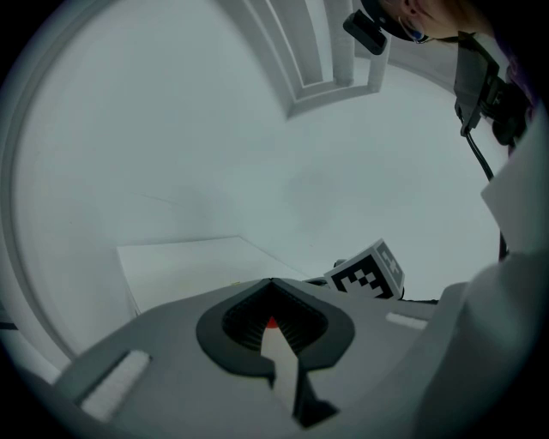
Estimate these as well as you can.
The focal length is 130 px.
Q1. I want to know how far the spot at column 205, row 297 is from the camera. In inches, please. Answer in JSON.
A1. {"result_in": 2.9}

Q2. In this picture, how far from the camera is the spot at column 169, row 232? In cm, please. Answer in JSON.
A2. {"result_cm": 37.3}

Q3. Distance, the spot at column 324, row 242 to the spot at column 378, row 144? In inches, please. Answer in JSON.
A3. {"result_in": 24.1}

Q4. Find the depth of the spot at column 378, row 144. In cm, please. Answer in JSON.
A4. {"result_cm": 52.9}

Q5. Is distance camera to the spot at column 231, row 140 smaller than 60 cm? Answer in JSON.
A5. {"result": true}

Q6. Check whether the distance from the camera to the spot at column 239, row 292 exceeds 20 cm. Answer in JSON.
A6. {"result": false}

